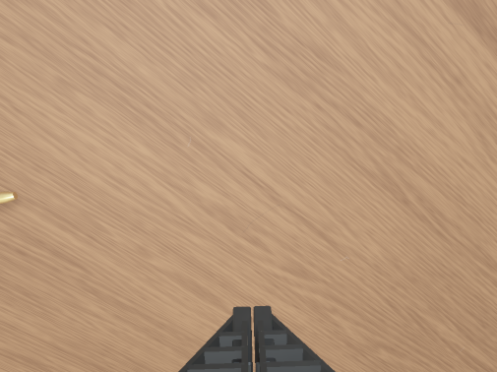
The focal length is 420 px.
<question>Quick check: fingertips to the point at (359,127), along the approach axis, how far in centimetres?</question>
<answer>18 centimeters.</answer>
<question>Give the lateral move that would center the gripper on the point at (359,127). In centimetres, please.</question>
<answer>8 centimeters right.</answer>
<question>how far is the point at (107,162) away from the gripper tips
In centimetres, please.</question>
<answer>20 centimeters.</answer>
